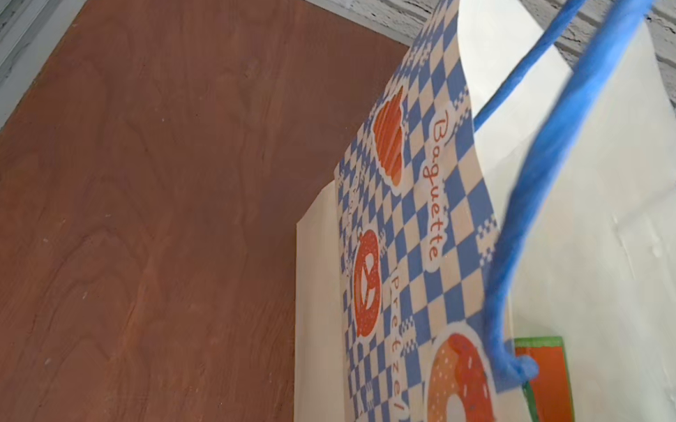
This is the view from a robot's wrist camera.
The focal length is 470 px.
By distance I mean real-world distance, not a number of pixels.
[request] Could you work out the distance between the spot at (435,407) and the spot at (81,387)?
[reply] 0.251 meters.
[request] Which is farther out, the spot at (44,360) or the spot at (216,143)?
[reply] The spot at (216,143).
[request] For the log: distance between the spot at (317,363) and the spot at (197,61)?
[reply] 0.290 meters.
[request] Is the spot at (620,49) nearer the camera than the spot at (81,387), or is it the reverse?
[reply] The spot at (620,49).
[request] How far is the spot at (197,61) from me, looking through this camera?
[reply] 0.465 meters.
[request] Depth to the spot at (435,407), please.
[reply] 0.175 meters.
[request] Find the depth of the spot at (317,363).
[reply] 0.319 meters.
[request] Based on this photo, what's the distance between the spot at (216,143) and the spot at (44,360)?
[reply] 0.187 meters.
